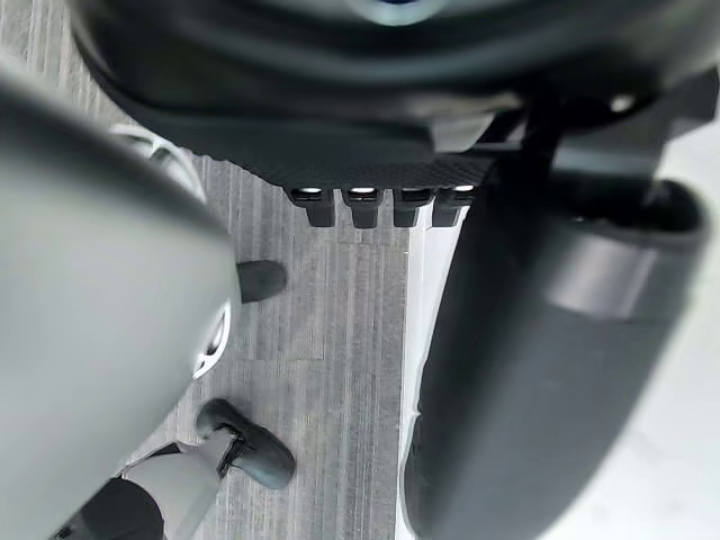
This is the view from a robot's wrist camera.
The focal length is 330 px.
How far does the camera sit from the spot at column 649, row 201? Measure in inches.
Close to 1.5 in.
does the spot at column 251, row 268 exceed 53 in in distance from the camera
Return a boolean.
false
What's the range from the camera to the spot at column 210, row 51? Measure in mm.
It's about 41 mm away.
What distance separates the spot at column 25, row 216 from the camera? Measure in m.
The spot at column 25, row 216 sits about 0.082 m away.
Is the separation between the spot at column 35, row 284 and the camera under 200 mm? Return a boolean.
true
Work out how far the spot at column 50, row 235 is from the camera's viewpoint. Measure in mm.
88 mm from the camera.
